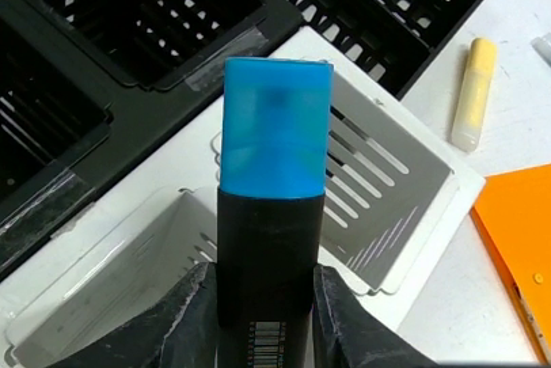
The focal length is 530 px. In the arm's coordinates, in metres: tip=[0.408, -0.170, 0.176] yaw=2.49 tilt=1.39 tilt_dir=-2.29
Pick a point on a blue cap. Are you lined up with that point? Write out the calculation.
Blue cap: pixel (276, 132)
Where the gripper would land if lowered vertically: (266, 278)
Offset right in the image ~ -0.011 m
Offset up in the image ~ 0.021 m
Image right, in the arm's axes = (cos(yaw), sin(yaw)) = (cos(2.49), sin(2.49)) = (-0.795, 0.606)
Image up, in the arm's axes = (-sin(yaw), cos(yaw)) = (-0.606, -0.795)
Move = offset right * image right + offset up * image up = -0.011 * (-0.795, 0.606) + 0.021 * (-0.606, -0.795) = (-0.004, -0.023) m
Goal = tip + move = (0.408, -0.170) + (-0.004, -0.023) = (0.404, -0.193) m
Distance to move = sqrt((-0.004)**2 + (-0.023)**2) = 0.023 m
Lined up (within 0.02 m)? 0.023 >= 0.02, so no
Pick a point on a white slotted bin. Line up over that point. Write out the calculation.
White slotted bin: pixel (398, 193)
Where the gripper would land if lowered vertically: (266, 278)
Offset right in the image ~ 0.085 m
Offset up in the image ~ 0.077 m
Image right, in the arm's axes = (cos(yaw), sin(yaw)) = (cos(2.49), sin(2.49)) = (-0.795, 0.606)
Image up, in the arm's axes = (-sin(yaw), cos(yaw)) = (-0.606, -0.795)
Move = offset right * image right + offset up * image up = 0.085 * (-0.795, 0.606) + 0.077 * (-0.606, -0.795) = (-0.114, -0.010) m
Goal = tip + move = (0.408, -0.170) + (-0.114, -0.010) = (0.294, -0.180) m
Distance to move = sqrt((-0.114)**2 + (-0.010)**2) = 0.114 m
Lined up before moving (within 0.02 m)? 0.114 >= 0.02, so no
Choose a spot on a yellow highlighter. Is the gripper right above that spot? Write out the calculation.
Yellow highlighter: pixel (475, 91)
Where the gripper would land if lowered vertically: (266, 278)
Offset right in the image ~ 0.220 m
Offset up in the image ~ 0.247 m
Image right, in the arm's axes = (cos(yaw), sin(yaw)) = (cos(2.49), sin(2.49)) = (-0.795, 0.606)
Image up, in the arm's axes = (-sin(yaw), cos(yaw)) = (-0.606, -0.795)
Move = offset right * image right + offset up * image up = 0.220 * (-0.795, 0.606) + 0.247 * (-0.606, -0.795) = (-0.325, -0.063) m
Goal = tip + move = (0.408, -0.170) + (-0.325, -0.063) = (0.083, -0.233) m
Distance to move = sqrt((-0.325)**2 + (-0.063)**2) = 0.331 m
Lined up (within 0.02 m)? 0.331 >= 0.02, so no
